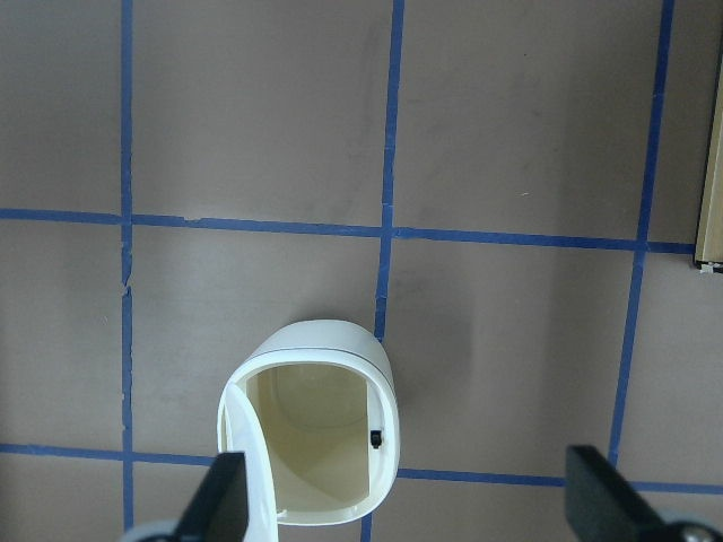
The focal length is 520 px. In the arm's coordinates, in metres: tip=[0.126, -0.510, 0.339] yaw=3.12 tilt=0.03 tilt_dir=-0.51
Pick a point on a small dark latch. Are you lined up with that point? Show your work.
Small dark latch: at (375, 435)
Spot straight below the gripper: (388, 305)
Offset right in the image ≈ -0.011 m
Offset up in the image ≈ -0.073 m
Image right, in the arm's axes = (cos(yaw), sin(yaw)) = (cos(3.12), sin(3.12)) = (-1.000, 0.022)
Image up, in the arm's axes = (-sin(yaw), cos(yaw)) = (-0.022, -1.000)
Move = offset right * image right + offset up * image up = -0.011 * (-1.000, 0.022) + (-0.073) * (-0.022, -1.000) = (0.013, 0.073) m
Goal = tip + move = (0.126, -0.510) + (0.013, 0.073) = (0.139, -0.437) m
Distance to move = sqrt(0.013^2 + 0.073^2) = 0.074 m
Lined up (within 0.02 m)? 0.074 >= 0.02, so no
